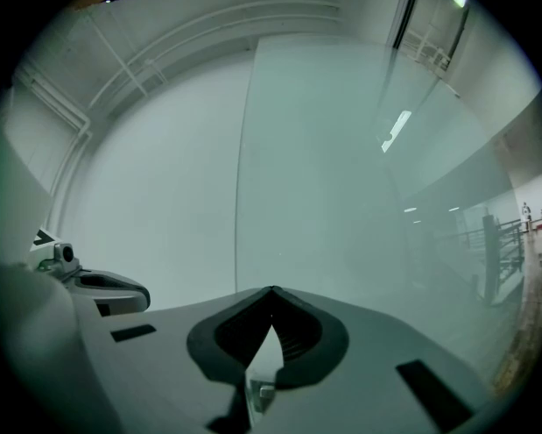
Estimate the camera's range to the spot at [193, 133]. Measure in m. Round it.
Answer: 0.52
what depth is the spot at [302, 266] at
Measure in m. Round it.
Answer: 0.35
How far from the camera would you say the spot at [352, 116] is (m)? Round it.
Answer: 0.48
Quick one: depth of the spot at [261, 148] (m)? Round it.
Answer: 0.47
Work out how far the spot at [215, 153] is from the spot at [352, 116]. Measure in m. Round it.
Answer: 0.64
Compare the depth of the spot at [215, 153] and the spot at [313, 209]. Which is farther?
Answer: spot at [215, 153]
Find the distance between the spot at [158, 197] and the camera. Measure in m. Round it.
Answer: 0.43
